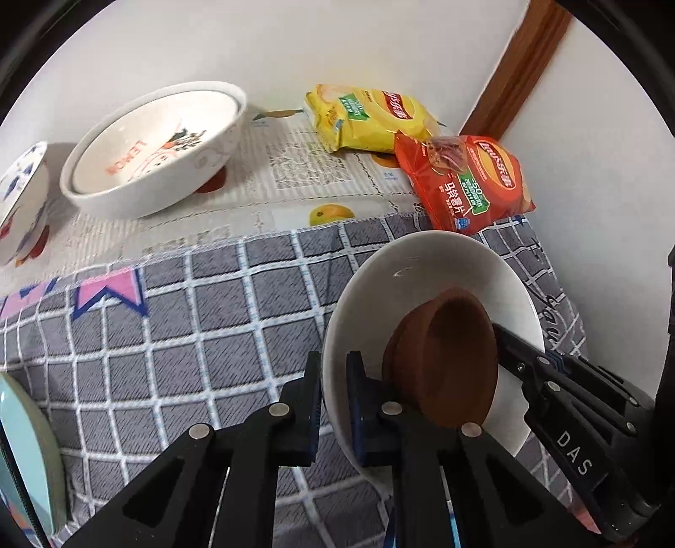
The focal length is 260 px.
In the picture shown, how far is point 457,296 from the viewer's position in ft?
0.360

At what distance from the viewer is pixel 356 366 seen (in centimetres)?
9.8

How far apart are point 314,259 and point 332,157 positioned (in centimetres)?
14.2

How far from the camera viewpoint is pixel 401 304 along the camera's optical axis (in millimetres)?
128

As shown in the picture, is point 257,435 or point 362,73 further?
point 362,73

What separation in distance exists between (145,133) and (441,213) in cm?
33.8

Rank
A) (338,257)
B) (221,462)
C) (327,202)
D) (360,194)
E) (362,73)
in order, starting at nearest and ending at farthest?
1. (221,462)
2. (338,257)
3. (327,202)
4. (360,194)
5. (362,73)

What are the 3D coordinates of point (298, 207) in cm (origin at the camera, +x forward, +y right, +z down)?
(21.3, -3.0, -7.4)

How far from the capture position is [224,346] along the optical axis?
16.0 cm

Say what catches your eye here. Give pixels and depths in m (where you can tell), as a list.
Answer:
- small blue-patterned bowl (21, 197)
- large white LEMON bowl (155, 147): 0.212 m
- pale blue plate (25, 455)
- small brown dish (446, 358): 0.120 m
- red chip bag (468, 181): 0.206 m
- yellow chip bag (367, 118): 0.228 m

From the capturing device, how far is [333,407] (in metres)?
0.088

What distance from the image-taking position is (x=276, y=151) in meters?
0.248

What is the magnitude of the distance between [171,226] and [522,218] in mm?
421

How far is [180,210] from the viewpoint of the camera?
19.5 centimetres

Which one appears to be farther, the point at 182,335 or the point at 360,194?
the point at 360,194

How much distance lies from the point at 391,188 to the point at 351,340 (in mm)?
206

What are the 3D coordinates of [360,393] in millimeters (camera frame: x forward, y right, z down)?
(86, 10, 35)

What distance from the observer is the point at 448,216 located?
0.202m
